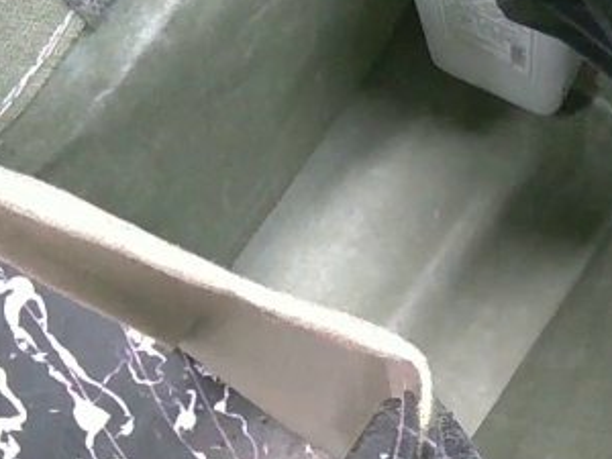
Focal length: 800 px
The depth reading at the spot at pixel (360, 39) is 40.0 cm.
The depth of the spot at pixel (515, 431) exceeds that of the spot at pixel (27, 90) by 13.9 cm.
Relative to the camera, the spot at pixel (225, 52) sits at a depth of 28.8 cm.
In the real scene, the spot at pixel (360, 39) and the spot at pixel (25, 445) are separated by 26.2 cm, point to point.
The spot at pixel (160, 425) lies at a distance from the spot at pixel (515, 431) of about 18.3 cm.
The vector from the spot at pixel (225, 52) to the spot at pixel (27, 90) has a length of 10.2 cm.
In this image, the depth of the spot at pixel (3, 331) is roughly 43.6 cm.
